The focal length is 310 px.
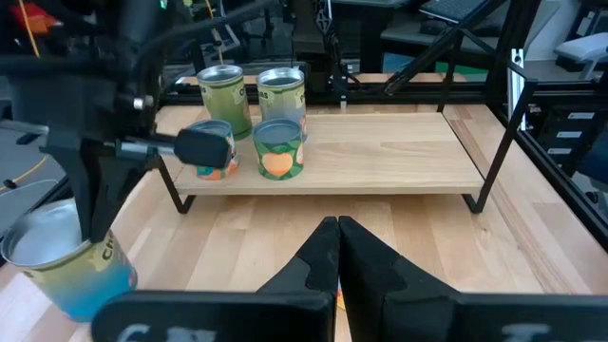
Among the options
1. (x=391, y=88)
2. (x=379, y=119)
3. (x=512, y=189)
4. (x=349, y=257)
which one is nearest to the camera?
(x=349, y=257)

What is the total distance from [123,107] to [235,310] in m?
0.233

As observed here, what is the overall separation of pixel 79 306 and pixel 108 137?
16.7 centimetres

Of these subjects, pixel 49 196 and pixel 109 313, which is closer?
pixel 109 313

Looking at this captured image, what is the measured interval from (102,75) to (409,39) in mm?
821

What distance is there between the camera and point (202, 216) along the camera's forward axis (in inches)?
17.02

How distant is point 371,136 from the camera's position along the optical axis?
1.597 ft

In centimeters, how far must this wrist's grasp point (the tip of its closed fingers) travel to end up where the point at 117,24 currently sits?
22.0

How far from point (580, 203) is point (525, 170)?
0.282 ft

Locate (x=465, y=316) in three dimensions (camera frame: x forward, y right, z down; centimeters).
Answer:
(3.5, 1.8, 1.7)

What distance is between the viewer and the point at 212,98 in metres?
0.446

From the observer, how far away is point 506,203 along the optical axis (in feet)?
1.387

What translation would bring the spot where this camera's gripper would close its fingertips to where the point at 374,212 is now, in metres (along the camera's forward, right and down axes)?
(0.311, 0.083, 0.033)

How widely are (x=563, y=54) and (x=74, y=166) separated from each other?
1.388 meters

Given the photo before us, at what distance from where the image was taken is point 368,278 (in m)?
0.068

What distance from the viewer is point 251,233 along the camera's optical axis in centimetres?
40.2

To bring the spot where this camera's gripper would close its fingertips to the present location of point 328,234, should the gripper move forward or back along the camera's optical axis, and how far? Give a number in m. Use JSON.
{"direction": "back", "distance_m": 0.021}

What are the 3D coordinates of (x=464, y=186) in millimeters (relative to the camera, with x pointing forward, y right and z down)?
(389, 200, 16)

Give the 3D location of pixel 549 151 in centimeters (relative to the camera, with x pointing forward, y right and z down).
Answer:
(69.6, 55.6, -5.2)

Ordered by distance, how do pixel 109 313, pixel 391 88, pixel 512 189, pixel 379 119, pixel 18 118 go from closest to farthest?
pixel 109 313
pixel 18 118
pixel 512 189
pixel 379 119
pixel 391 88

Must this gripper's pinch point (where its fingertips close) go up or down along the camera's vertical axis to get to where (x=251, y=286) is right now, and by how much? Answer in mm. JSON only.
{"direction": "down", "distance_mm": 105}

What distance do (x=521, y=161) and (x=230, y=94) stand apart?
18.58 inches

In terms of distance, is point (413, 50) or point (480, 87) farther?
point (413, 50)

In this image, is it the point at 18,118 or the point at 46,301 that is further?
the point at 46,301

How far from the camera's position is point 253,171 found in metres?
0.429

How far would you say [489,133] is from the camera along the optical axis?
568mm

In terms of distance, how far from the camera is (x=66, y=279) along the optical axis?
0.819 feet
